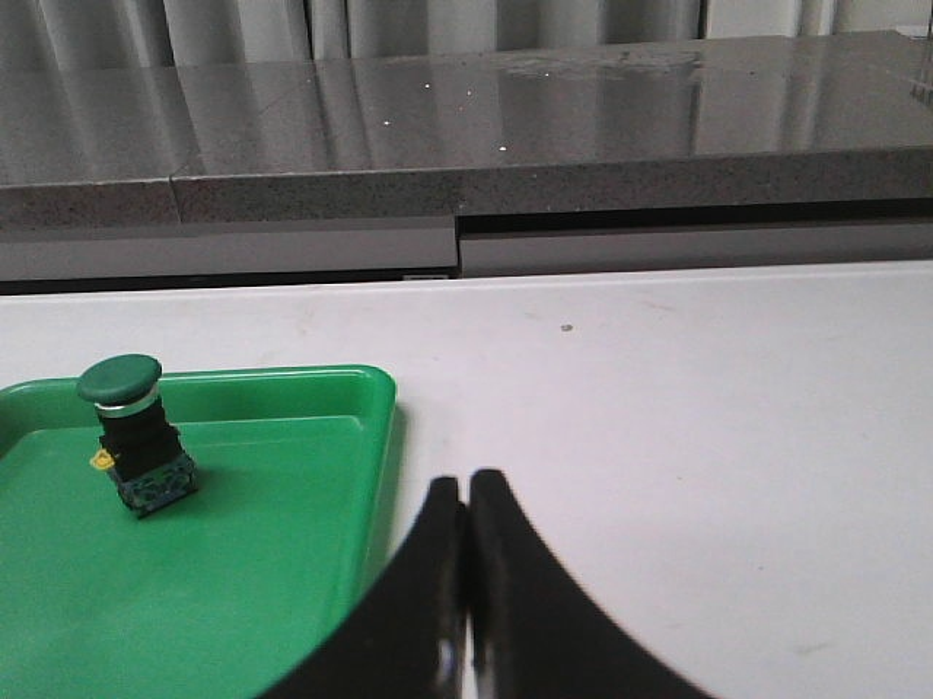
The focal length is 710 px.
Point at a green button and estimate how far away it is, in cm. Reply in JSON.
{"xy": [133, 434], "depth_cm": 35.3}
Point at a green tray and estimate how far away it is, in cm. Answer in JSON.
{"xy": [293, 584], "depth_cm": 32.8}
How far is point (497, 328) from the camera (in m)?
0.53
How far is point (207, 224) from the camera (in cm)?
59.7
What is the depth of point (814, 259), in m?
0.59
